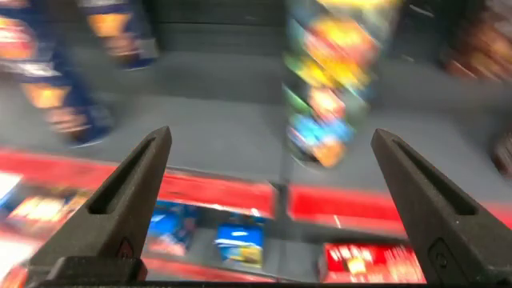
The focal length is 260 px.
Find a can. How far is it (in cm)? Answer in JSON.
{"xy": [116, 17], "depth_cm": 42.6}
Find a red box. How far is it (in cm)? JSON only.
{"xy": [353, 263], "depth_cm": 52.6}
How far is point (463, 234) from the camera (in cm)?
7.3
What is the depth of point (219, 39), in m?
0.504
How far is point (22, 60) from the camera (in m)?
0.271
